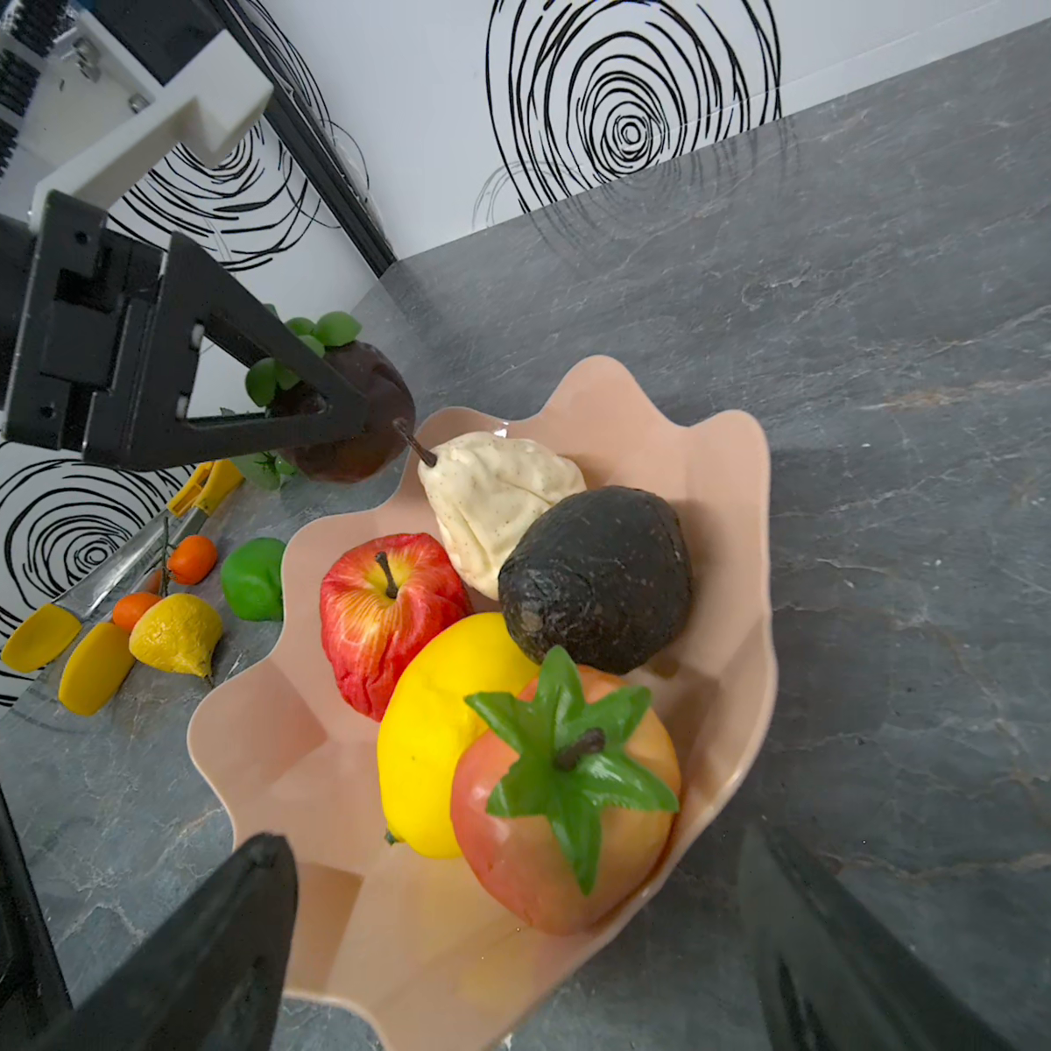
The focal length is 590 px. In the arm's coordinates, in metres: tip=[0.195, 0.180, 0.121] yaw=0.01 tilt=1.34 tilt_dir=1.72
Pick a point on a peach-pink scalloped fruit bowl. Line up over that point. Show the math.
Peach-pink scalloped fruit bowl: pixel (413, 950)
Spot straight below the gripper: (721, 1004)
Gap right in the picture ≈ -0.075 m
Gap up in the picture ≈ 0.013 m
Picture right, in the arm's axes = (cos(yaw), sin(yaw)) = (cos(0.01), sin(0.01)) = (1.000, 0.010)
Picture up, in the arm's axes = (-sin(yaw), cos(yaw)) = (-0.010, 1.000)
Move = gap right × picture right + gap up × picture up = -0.075 × (1.000, 0.010) + 0.013 × (-0.010, 1.000) = (-0.075, 0.012) m
Goal = tip + move = (0.195, 0.180) + (-0.075, 0.012) = (0.120, 0.192) m
Length of the move = √((-0.075)² + 0.012²) = 0.076 m
Already lined up (within 0.02 m)? 0.076 ≥ 0.02, so no
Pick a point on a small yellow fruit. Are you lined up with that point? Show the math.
Small yellow fruit: pixel (472, 659)
Spot straight below the gripper: (721, 1004)
Gap right in the picture ≈ -0.045 m
Gap up in the picture ≈ 0.085 m
Picture right, in the arm's axes = (cos(yaw), sin(yaw)) = (cos(0.01), sin(0.01)) = (1.000, 0.010)
Picture up, in the arm's axes = (-sin(yaw), cos(yaw)) = (-0.010, 1.000)
Move = gap right × picture right + gap up × picture up = -0.045 × (1.000, 0.010) + 0.085 × (-0.010, 1.000) = (-0.046, 0.085) m
Goal = tip + move = (0.195, 0.180) + (-0.046, 0.085) = (0.149, 0.265) m
Length of the move = √((-0.046)² + 0.085²) = 0.097 m
Lined up (within 0.02 m)? 0.097 ≥ 0.02, so no
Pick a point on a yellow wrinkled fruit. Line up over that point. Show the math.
Yellow wrinkled fruit: pixel (179, 629)
Spot straight below the gripper: (721, 1004)
Gap right in the picture ≈ -0.306 m
Gap up in the picture ≈ 0.219 m
Picture right, in the arm's axes = (cos(yaw), sin(yaw)) = (cos(0.01), sin(0.01)) = (1.000, 0.010)
Picture up, in the arm's axes = (-sin(yaw), cos(yaw)) = (-0.010, 1.000)
Move = gap right × picture right + gap up × picture up = -0.306 × (1.000, 0.010) + 0.219 × (-0.010, 1.000) = (-0.308, 0.216) m
Goal = tip + move = (0.195, 0.180) + (-0.308, 0.216) = (-0.113, 0.396) m
Length of the move = √((-0.308)² + 0.216²) = 0.376 m
Already lined up (within 0.02 m)? 0.376 ≥ 0.02, so no
